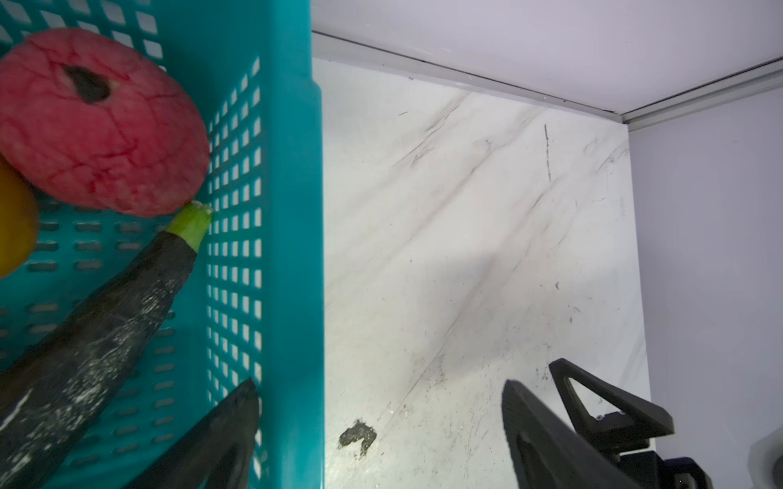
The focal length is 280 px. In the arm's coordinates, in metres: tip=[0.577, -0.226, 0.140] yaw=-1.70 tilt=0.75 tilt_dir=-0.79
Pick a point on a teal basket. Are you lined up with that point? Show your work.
Teal basket: at (243, 328)
Where the gripper would land if lowered vertically: (299, 334)
Error right in the picture ≈ -0.040 m
Error up in the picture ≈ 0.020 m
Picture right, in the arm's axes = (cos(yaw), sin(yaw)) = (cos(-1.70), sin(-1.70)) = (-0.129, -0.992)
Picture up, in the arm's axes = (-sin(yaw), cos(yaw)) = (0.992, -0.129)
Move = error right * picture right + error up * picture up = -0.040 * (-0.129, -0.992) + 0.020 * (0.992, -0.129) = (0.025, 0.037) m
Goal = tip + move = (0.577, -0.226) + (0.025, 0.037) = (0.602, -0.189) m
Distance to move = sqrt(0.025^2 + 0.037^2) = 0.045 m
Lined up (within 0.02 m)? 0.045 >= 0.02, so no
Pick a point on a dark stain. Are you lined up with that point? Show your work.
Dark stain: at (360, 432)
Where the gripper would land if lowered vertically: (299, 334)
Error right in the picture ≈ 0.050 m
Error up in the picture ≈ -0.074 m
Picture right, in the arm's axes = (cos(yaw), sin(yaw)) = (cos(-1.70), sin(-1.70)) = (-0.129, -0.992)
Picture up, in the arm's axes = (-sin(yaw), cos(yaw)) = (0.992, -0.129)
Move = error right * picture right + error up * picture up = 0.050 * (-0.129, -0.992) + (-0.074) * (0.992, -0.129) = (-0.080, -0.040) m
Goal = tip + move = (0.577, -0.226) + (-0.080, -0.040) = (0.497, -0.266) m
Distance to move = sqrt((-0.080)^2 + (-0.040)^2) = 0.089 m
Lined up (within 0.02 m)? 0.089 >= 0.02, so no
